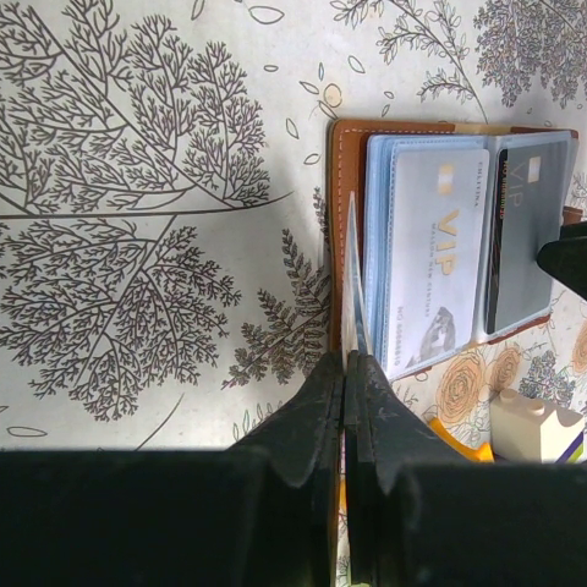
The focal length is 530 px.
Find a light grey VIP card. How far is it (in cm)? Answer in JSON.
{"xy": [438, 176], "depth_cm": 19.7}
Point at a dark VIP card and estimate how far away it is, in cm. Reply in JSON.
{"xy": [531, 170], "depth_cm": 23.3}
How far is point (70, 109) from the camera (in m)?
0.121
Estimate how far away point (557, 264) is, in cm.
24.9
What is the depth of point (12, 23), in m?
0.110
